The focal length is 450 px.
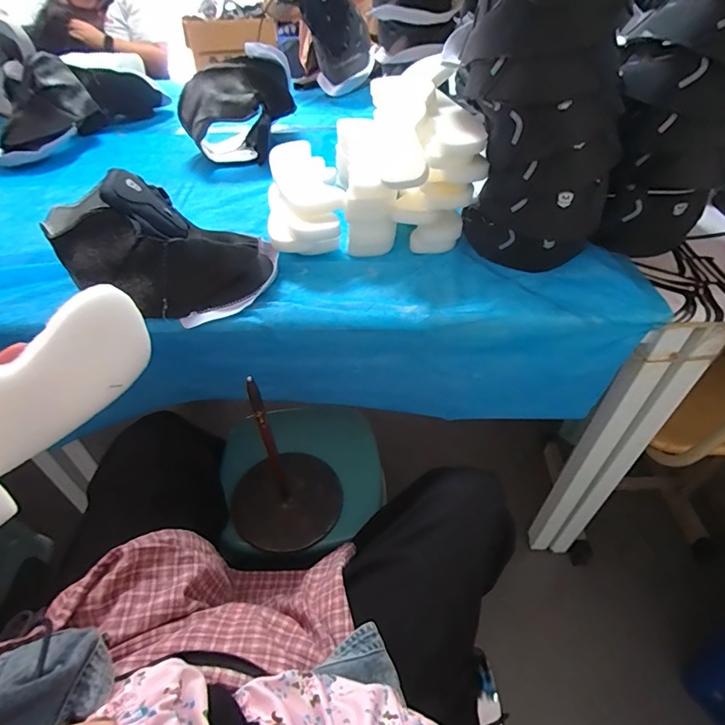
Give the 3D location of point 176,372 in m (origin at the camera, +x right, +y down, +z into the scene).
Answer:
(-0.270, 0.015, 0.660)

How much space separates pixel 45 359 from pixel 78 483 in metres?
0.60

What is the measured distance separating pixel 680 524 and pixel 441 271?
3.229 feet

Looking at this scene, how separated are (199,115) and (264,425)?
0.66m

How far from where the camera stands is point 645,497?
116.1 cm

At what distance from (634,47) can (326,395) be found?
2.058ft

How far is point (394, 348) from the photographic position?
23.89 inches

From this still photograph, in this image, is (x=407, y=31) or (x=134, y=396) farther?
(x=407, y=31)

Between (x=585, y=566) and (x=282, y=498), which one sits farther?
(x=585, y=566)

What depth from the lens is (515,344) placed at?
595mm

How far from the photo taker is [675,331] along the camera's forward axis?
2.017 ft

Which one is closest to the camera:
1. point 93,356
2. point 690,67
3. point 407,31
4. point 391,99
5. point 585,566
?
point 93,356

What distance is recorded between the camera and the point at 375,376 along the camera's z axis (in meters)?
0.67

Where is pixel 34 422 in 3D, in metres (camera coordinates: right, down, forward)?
(-0.209, 0.038, 0.289)

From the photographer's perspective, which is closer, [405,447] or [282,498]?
[282,498]

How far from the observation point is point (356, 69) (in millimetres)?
1219

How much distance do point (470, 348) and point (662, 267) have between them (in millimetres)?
330

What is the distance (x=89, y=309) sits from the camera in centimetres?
29.9

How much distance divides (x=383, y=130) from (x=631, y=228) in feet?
1.34

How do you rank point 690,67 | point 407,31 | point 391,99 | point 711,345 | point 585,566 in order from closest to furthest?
point 690,67
point 711,345
point 391,99
point 407,31
point 585,566

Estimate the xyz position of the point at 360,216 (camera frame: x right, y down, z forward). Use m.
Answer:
(-0.003, -0.205, 0.638)

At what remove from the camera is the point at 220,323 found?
0.58 meters

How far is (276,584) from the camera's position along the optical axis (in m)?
0.63
